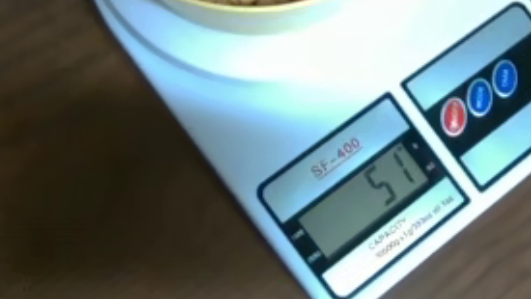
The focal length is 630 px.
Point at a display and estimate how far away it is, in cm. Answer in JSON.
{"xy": [389, 180], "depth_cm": 24.8}
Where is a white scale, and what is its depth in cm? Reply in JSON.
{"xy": [371, 120], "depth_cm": 24.9}
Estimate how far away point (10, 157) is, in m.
0.253
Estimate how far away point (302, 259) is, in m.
0.236
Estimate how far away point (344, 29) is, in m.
0.247
